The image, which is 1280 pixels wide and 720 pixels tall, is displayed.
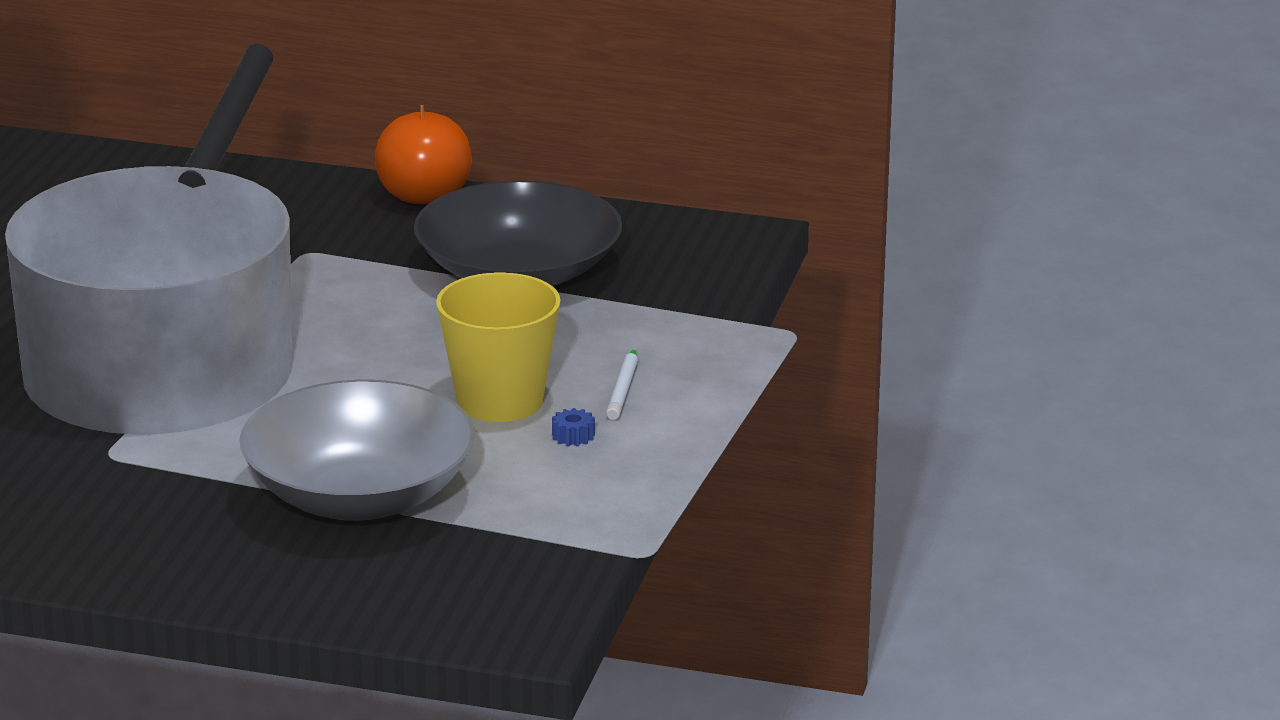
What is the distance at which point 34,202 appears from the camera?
2482 mm

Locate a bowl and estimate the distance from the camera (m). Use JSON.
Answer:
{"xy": [357, 447], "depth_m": 2.382}

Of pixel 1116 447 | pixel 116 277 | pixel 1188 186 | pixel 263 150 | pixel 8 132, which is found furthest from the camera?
pixel 1188 186

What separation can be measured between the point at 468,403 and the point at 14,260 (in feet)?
1.09

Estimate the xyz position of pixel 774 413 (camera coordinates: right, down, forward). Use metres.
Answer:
(0.122, 0.048, 3.126)

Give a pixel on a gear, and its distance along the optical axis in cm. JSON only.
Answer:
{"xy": [573, 427], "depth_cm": 239.7}

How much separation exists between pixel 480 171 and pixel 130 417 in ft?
2.44

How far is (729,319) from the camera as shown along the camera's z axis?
8.437 feet

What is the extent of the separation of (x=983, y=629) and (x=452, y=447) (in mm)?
1115

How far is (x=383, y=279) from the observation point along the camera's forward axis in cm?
262.6

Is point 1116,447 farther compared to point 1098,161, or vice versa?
point 1098,161

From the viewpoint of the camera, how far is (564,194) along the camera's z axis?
105.76 inches

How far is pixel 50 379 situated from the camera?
7.938 feet

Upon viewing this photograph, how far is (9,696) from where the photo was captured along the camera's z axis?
3236 mm

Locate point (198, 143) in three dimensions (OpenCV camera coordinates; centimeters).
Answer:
(-32.8, -16.1, 255.8)

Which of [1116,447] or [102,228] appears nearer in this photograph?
[102,228]

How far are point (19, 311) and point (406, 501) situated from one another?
344 millimetres

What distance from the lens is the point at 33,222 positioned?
2.49 meters

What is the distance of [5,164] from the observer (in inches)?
110.49
